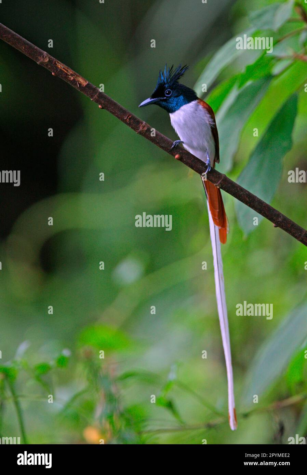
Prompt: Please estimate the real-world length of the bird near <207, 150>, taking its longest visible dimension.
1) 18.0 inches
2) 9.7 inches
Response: 1

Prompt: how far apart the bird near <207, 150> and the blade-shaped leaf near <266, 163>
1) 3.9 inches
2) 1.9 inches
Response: 1

